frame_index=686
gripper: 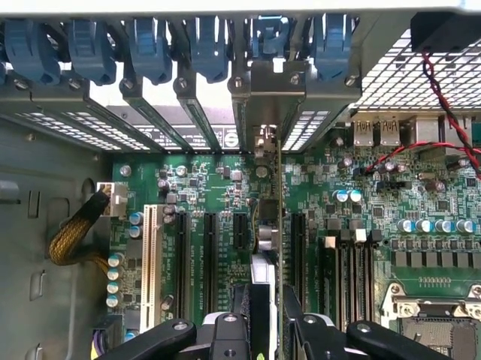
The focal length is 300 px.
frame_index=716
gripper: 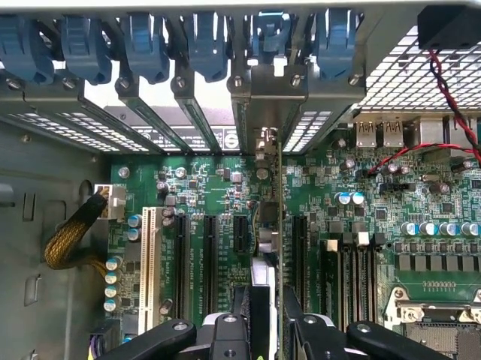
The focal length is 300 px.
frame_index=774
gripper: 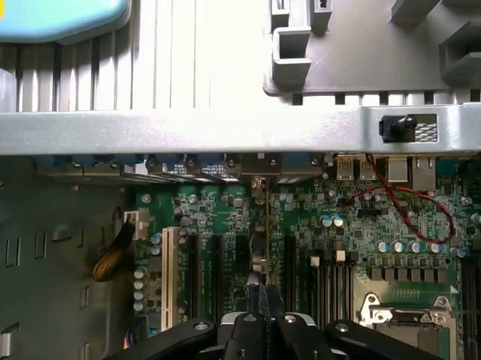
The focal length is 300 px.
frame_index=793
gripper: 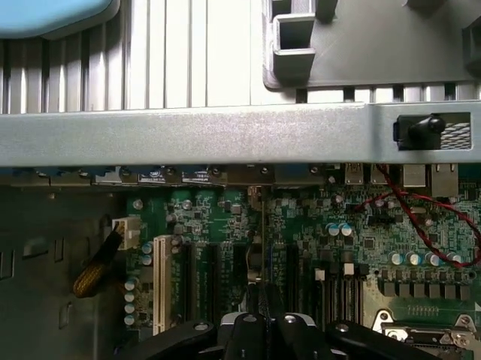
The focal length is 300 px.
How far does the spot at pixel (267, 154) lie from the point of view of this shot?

3.3 inches

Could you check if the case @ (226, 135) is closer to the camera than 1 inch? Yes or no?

No

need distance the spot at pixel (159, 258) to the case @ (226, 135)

6.7 inches

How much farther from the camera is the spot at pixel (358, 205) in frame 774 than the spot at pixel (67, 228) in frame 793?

2.4 inches

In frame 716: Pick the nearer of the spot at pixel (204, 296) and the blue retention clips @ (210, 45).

The blue retention clips @ (210, 45)

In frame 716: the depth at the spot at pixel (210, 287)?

8.0 inches

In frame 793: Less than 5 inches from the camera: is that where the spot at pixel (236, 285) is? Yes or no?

No

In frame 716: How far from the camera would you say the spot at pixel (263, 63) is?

4.1 inches

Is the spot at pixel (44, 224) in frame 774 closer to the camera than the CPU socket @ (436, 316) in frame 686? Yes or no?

Yes

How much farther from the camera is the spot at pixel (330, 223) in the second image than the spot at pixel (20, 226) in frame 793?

2.1 inches

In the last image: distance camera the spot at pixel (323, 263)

8.8 inches

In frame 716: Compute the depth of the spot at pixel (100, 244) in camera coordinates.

7.9 inches

